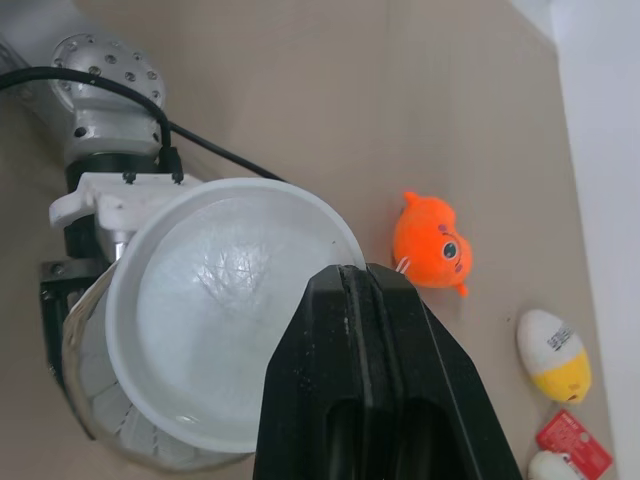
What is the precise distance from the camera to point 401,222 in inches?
13.98

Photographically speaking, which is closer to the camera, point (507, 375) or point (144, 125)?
point (144, 125)

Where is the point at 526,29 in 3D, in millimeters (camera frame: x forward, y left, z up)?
(633, -333, 342)

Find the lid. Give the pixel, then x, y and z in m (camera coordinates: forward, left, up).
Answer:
(231, 311), at (0.104, 0.024, -0.019)

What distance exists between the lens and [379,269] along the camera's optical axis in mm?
93

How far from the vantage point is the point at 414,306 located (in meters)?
0.074

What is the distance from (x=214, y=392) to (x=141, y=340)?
0.073 ft

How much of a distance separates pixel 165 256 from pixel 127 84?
159mm

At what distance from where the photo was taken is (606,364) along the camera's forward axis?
1.645 feet

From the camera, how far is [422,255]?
334 millimetres

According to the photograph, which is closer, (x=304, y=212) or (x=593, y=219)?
(x=304, y=212)

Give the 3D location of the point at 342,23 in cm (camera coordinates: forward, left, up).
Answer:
(41.2, -2.2, 22.8)

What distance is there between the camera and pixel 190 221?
102 mm

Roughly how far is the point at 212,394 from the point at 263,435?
0.048 m

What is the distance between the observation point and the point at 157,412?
90mm

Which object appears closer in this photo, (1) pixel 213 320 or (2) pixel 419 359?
(2) pixel 419 359

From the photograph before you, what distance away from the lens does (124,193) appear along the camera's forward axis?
163mm

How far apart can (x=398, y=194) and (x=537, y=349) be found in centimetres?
21.7
